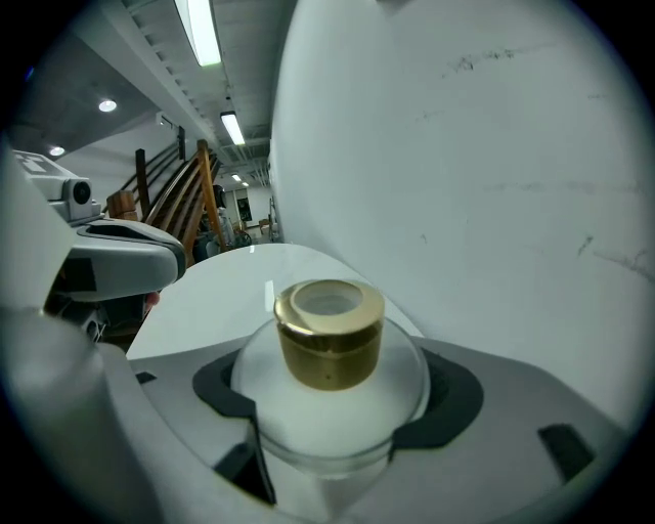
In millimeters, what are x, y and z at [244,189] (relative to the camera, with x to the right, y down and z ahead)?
(-2540, -2117, 4086)

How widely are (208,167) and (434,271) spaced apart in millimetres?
3438

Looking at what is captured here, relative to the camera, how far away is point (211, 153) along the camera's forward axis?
99.55 inches

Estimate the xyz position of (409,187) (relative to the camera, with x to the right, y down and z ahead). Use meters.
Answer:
(0.105, -0.094, 0.176)

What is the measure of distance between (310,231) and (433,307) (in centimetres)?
68.7

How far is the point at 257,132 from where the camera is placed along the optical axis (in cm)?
255.3

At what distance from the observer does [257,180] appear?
13.335ft

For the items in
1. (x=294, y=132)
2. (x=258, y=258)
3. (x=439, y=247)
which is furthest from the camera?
(x=294, y=132)

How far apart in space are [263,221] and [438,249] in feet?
15.876

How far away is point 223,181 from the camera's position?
3788 millimetres

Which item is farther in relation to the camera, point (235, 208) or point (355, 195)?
point (235, 208)

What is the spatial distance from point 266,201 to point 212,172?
5.696ft

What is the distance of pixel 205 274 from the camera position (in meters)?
0.489

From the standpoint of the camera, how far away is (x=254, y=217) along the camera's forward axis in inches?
167.91

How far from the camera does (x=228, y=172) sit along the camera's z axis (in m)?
3.735

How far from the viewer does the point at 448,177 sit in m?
0.123

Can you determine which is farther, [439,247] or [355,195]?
[355,195]
